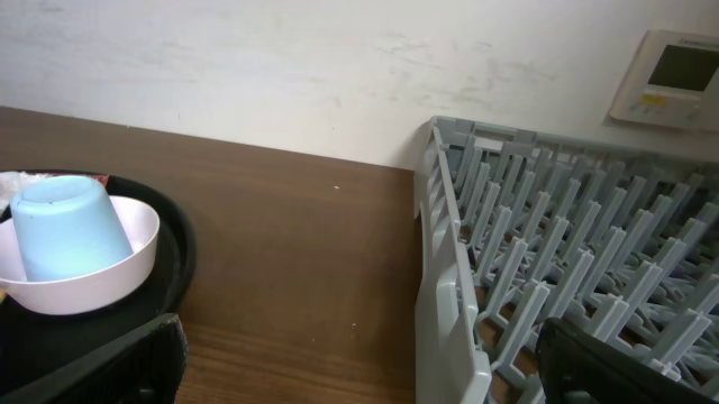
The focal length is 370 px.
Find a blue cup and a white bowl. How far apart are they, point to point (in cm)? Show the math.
Blue cup: at (73, 241), depth ≈ 26.1 cm
White bowl: at (75, 295), depth ≈ 26.4 cm
Gap across the image ≈ 4.0 cm
Depth gap = 26.4 - 26.1 = 0.3 cm
Distance = √(gap across the image² + depth gap²) = √(4.0² + 0.3²) = 4.0 cm
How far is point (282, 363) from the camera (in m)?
0.276
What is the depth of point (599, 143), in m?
0.552
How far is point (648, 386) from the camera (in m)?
0.061
